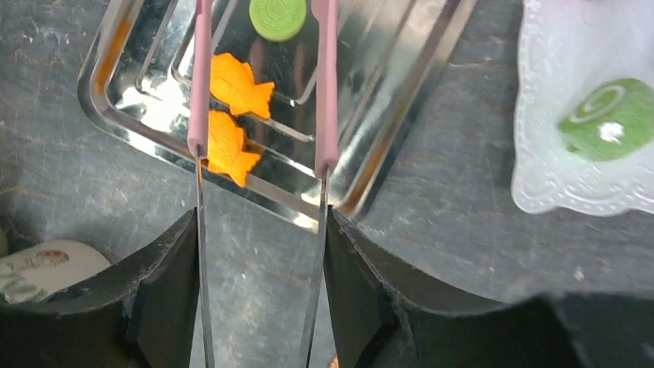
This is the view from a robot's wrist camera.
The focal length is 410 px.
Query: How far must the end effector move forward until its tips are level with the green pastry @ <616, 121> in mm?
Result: ~119 mm.
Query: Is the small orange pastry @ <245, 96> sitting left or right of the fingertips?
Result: Left.
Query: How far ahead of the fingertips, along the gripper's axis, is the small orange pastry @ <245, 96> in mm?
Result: ~165 mm.
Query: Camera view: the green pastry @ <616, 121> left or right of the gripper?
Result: Right.
